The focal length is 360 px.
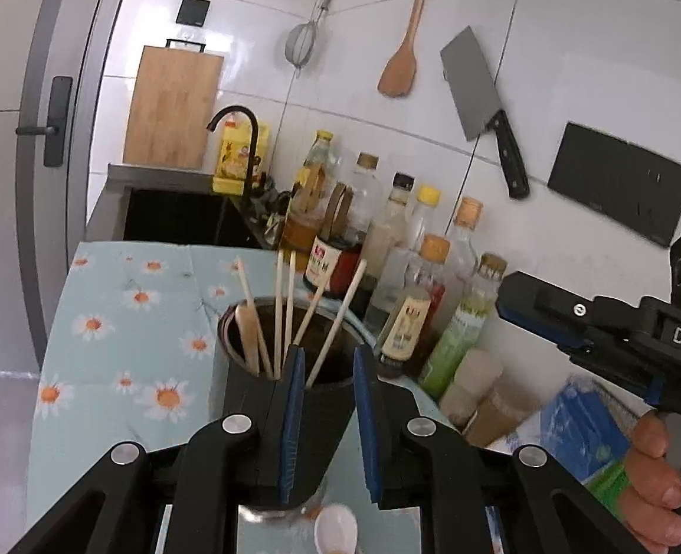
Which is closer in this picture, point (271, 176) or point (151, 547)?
point (151, 547)

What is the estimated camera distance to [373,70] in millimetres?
682

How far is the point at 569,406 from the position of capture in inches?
12.50

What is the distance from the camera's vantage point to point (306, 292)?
642 millimetres

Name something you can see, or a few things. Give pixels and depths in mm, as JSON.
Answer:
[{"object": "cleaver", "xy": [483, 114], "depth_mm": 448}, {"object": "white ceramic spoon", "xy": [339, 539], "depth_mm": 239}, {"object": "daisy tablecloth", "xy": [117, 344], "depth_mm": 378}, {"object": "dark utensil holder", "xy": [324, 427], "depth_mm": 218}, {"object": "black tap", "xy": [254, 142], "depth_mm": 948}]

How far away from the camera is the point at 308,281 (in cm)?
65.6

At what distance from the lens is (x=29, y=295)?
946mm

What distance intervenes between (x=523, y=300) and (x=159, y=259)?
0.594 meters

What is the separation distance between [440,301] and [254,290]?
0.304 m

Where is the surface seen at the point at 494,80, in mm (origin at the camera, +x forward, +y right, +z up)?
(438, 224, 281)

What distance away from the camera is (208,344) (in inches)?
17.35

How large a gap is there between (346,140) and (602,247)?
59.0cm

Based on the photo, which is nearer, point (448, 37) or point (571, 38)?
point (571, 38)

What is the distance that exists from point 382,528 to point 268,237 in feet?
2.150

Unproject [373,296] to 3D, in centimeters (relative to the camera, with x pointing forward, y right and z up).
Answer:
(57.2, 5.1, -3.0)

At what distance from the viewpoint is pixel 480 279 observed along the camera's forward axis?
0.418 meters

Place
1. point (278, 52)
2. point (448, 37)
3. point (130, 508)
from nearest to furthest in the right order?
point (130, 508) < point (448, 37) < point (278, 52)

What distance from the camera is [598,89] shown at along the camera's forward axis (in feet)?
1.008
